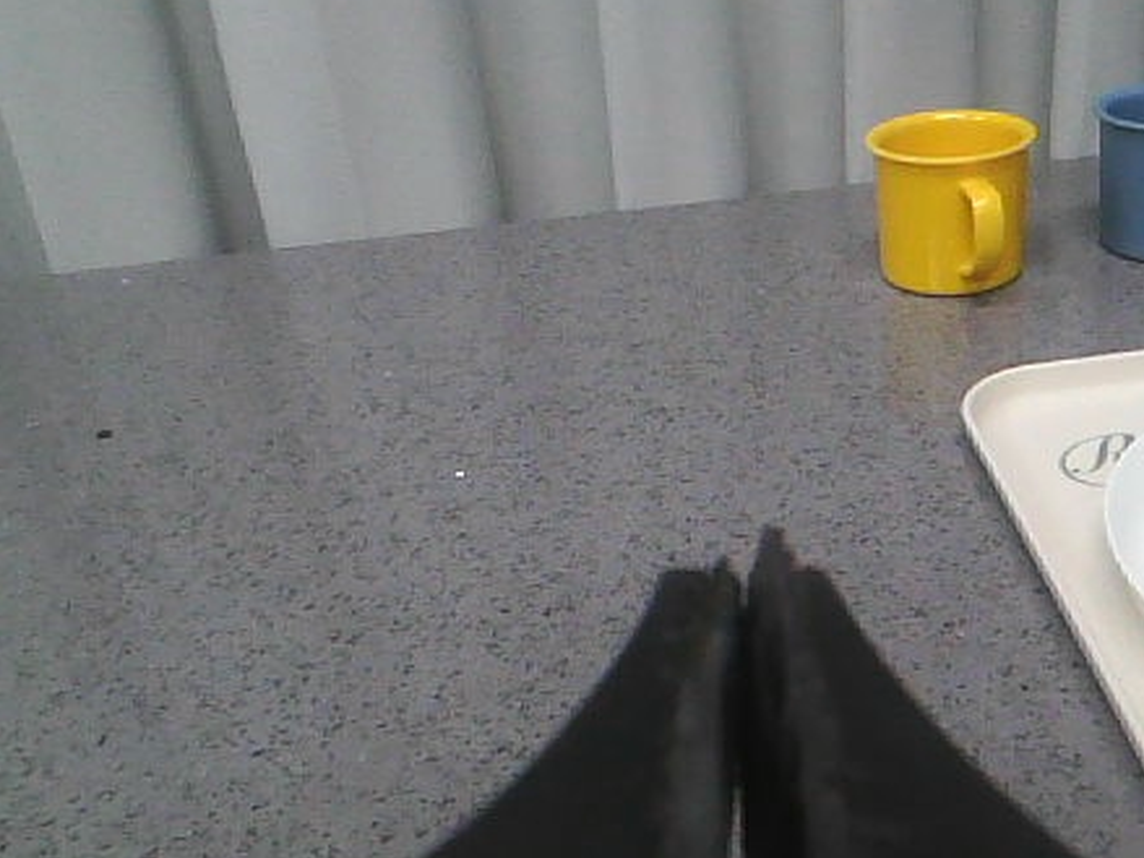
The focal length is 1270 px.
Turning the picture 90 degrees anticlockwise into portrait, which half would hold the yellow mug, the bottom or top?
Top
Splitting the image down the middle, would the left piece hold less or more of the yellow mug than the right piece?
Less
